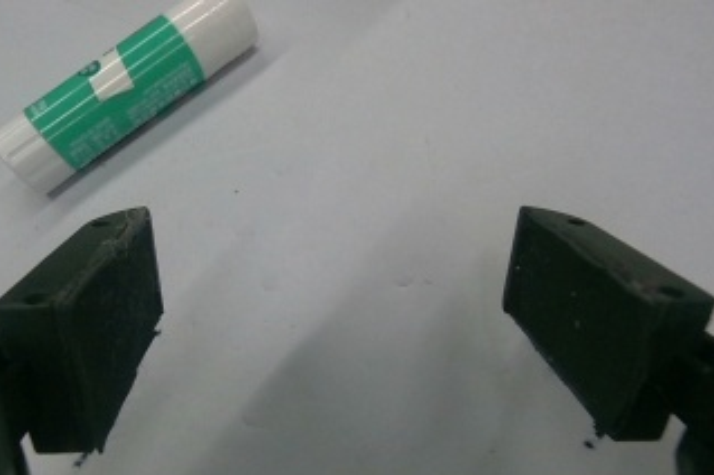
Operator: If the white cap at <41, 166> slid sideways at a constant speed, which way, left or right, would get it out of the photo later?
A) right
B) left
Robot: A
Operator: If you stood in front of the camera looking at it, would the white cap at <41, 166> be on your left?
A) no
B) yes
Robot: A
